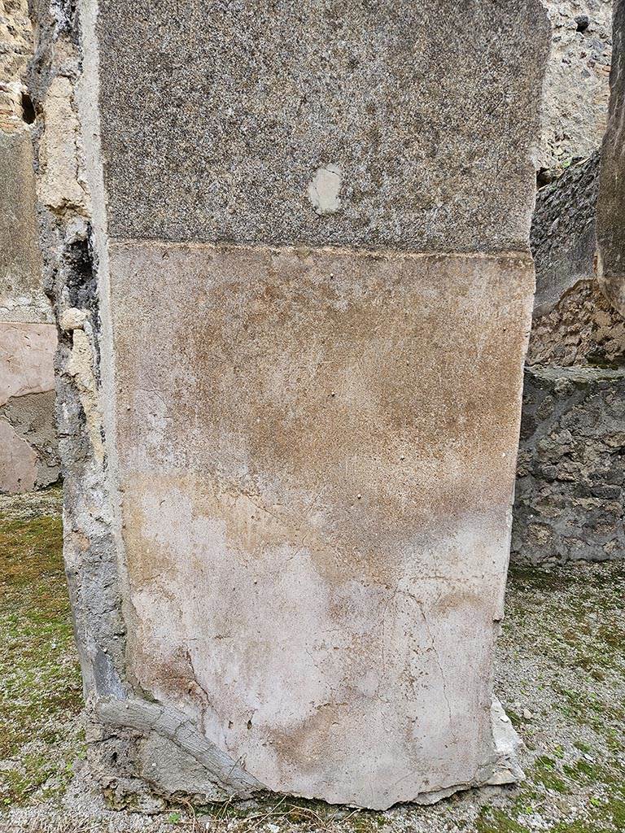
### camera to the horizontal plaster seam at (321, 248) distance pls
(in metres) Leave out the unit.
1.027

